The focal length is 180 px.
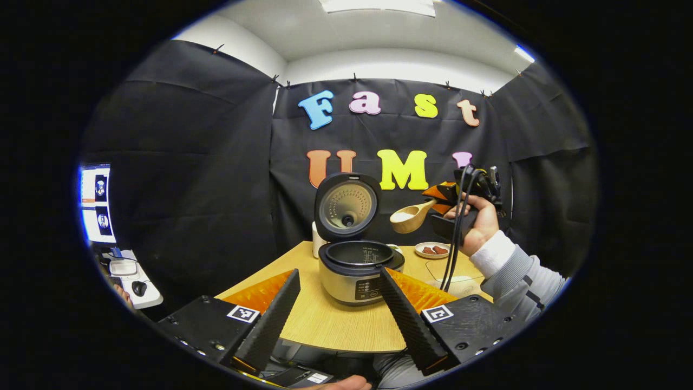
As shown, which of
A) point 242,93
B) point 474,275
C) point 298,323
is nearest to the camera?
point 298,323

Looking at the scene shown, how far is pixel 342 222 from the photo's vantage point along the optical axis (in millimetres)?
547

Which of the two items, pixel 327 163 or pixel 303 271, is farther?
pixel 327 163

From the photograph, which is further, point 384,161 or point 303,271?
point 384,161

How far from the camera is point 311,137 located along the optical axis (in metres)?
1.017

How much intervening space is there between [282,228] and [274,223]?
6.1 centimetres

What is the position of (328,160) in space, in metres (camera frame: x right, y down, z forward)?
(-0.101, -0.246, 1.007)

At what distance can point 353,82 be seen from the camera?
1004mm

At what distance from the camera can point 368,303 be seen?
0.358 metres

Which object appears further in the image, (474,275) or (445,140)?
(445,140)

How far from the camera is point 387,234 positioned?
39.06 inches

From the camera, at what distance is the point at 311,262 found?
2.239 ft

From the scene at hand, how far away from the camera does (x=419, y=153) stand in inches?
38.96

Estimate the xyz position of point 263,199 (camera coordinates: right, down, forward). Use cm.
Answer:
(-50.1, 1.9, 98.1)

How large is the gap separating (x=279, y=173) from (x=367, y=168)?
0.540 metres

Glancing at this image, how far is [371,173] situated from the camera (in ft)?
3.286

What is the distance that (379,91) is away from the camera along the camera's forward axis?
1.001 m

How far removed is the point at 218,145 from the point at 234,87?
1.377 ft

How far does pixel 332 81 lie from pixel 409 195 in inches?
42.10

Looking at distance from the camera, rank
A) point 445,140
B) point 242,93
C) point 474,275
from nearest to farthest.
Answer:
point 474,275 → point 242,93 → point 445,140

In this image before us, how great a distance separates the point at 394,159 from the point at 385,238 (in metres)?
0.546

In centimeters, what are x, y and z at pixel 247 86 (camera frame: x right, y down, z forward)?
(-60.6, -77.1, 72.3)

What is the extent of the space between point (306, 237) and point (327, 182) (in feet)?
2.156
